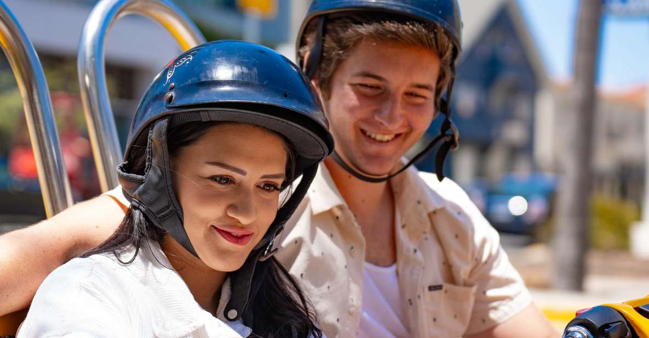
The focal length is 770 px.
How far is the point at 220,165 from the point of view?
1.62 m

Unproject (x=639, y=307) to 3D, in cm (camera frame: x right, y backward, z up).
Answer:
(66, -163, -29)

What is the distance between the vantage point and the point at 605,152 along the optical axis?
33781 millimetres

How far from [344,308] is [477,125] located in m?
27.0

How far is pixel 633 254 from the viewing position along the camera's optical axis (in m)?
12.2

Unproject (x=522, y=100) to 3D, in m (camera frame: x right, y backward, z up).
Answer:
(7.92, -30.89, 2.72)

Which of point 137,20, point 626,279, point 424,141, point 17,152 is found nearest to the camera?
point 626,279

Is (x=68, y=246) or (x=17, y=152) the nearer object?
(x=68, y=246)

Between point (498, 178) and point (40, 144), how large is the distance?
2855 cm

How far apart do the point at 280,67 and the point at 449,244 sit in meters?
1.02

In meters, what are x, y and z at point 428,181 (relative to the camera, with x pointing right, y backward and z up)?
(0.37, -2.74, -0.04)

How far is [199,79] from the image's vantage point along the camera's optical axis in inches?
64.5

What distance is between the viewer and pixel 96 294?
4.77 feet

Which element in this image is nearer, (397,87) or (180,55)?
(180,55)

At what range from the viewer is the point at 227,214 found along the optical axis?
1.63m

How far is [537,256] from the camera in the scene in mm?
11969

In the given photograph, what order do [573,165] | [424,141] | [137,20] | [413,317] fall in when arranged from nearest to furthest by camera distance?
[413,317] < [573,165] < [137,20] < [424,141]

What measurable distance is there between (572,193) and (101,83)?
20.6 feet

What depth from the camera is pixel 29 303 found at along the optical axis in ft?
5.30

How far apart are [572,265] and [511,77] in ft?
75.2

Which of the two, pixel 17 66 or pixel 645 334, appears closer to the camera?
pixel 645 334

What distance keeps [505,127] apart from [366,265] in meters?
28.5

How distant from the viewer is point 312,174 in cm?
197
